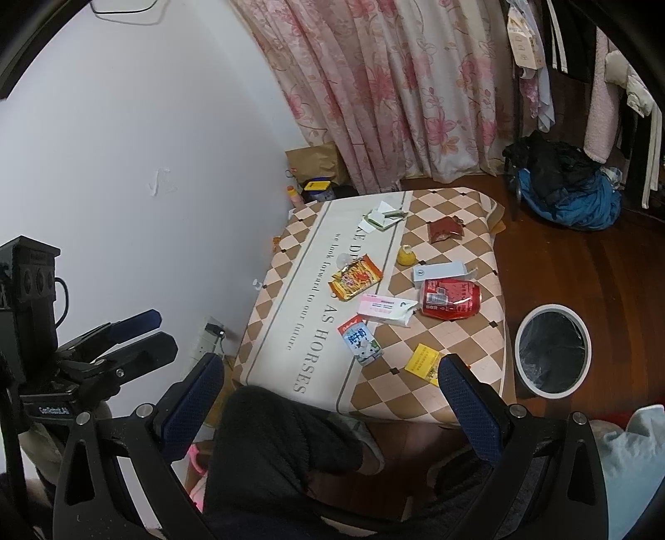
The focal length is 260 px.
A straight line from the orange snack bag at column 355, row 277 to the yellow packet at column 424, row 359 would be 239 millimeters long.
From where the picture was taken, the checked cloth at column 453, row 345 is about 419 millimeters away.
The orange snack bag at column 355, row 277 is at a depth of 573 millimeters.
Along the camera's viewing axis, the pink-and-white tissue pack at column 387, row 310 is 503 millimeters out.
In this image, the blue-and-white milk carton at column 360, row 339 is behind the yellow packet at column 424, row 359 by roughly 69 millimeters.
Point column 367, row 283 sits 554 millimeters from the camera.
The grey box at column 437, row 272 and point column 264, row 190 sit about 977 millimeters from each other.
Point column 125, row 207 lies at roughly 545 millimeters from the camera.
